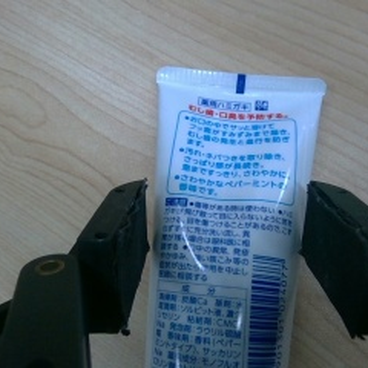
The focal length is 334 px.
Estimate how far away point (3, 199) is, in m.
0.13
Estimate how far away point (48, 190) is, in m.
0.13
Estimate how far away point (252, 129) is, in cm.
11.7
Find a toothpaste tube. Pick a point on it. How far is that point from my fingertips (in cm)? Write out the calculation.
Where the fingertips would meet: pixel (223, 209), depth ≈ 11.2 cm
Toothpaste tube: pixel (233, 223), depth ≈ 10.2 cm
Ahead = object depth - fingertip depth = 10.2 - 11.2 = -1.0 cm
Right of the fingertips ≈ 0.2 cm
Down from the fingertips ≈ 0.3 cm
Total distance = √(ahead² + right² + down²) = √((-1.0)² + 0.2² + 0.3²) = 1.1 cm
